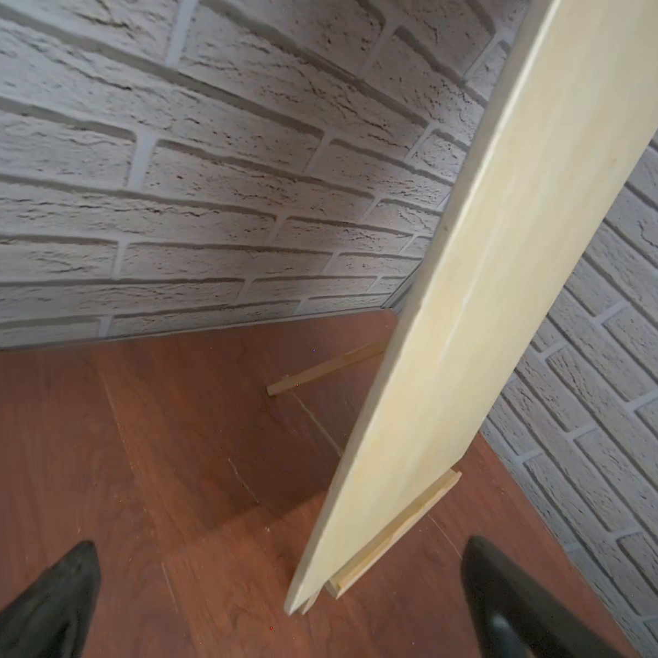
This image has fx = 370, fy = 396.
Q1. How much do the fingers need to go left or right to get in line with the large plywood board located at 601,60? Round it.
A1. Right: 0.13 m.

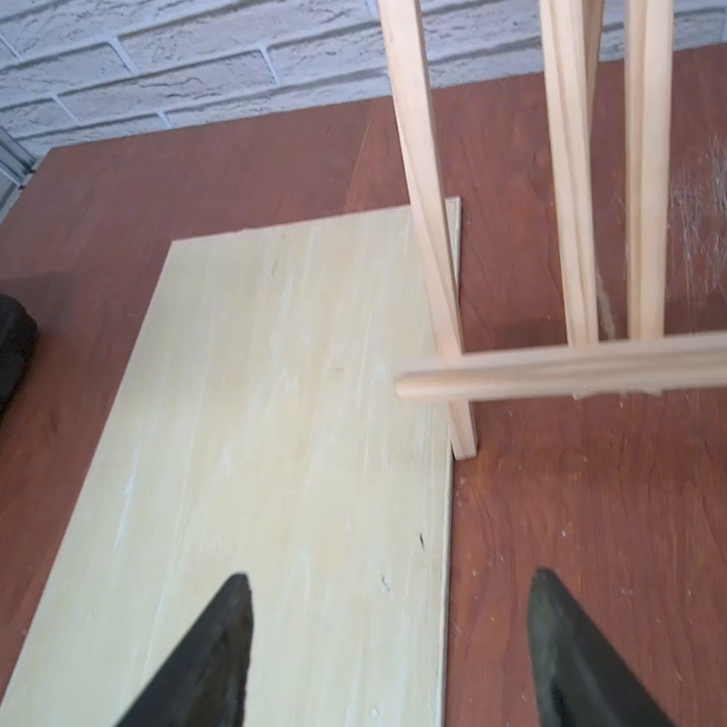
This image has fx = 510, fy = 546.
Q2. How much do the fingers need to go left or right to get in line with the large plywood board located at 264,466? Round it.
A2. Left: 0.10 m.

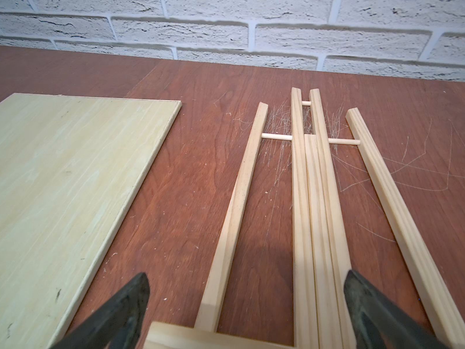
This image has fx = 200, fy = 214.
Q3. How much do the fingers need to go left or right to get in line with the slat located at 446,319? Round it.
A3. Right: 0.13 m.

